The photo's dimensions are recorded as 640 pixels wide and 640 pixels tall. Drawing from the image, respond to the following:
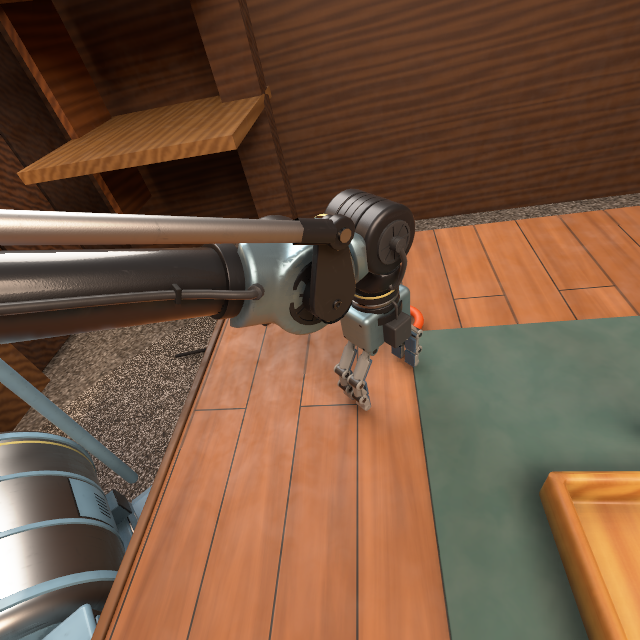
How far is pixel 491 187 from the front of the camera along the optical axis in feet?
7.26

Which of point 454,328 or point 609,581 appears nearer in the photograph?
point 609,581

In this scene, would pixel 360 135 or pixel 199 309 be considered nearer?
pixel 199 309

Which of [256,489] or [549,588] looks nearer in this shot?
[549,588]

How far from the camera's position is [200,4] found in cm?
152.2

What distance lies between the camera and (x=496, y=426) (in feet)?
1.61

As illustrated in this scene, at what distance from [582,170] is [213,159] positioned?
215.6 centimetres

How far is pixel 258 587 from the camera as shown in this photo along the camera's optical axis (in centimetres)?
41.1

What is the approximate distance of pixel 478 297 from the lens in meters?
0.68

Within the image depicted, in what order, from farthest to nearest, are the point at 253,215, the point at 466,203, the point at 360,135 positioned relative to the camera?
1. the point at 253,215
2. the point at 466,203
3. the point at 360,135

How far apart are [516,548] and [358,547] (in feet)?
0.55

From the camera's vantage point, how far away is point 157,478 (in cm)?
53.0

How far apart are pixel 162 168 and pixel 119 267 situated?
2.39 meters

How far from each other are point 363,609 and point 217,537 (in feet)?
0.63

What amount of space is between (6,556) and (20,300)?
674 mm

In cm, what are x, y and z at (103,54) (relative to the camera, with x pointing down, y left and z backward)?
(-136.6, 111.4, -189.1)

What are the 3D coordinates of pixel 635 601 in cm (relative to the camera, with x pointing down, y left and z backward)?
(26.2, -29.4, -34.2)

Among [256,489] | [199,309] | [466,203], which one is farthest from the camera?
[466,203]

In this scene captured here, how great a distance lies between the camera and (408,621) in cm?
36.7

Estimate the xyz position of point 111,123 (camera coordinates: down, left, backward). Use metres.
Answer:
(-1.015, 1.077, -1.898)

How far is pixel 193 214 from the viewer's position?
98.00 inches

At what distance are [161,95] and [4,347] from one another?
150.6cm

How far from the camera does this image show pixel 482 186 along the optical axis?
221.4 cm
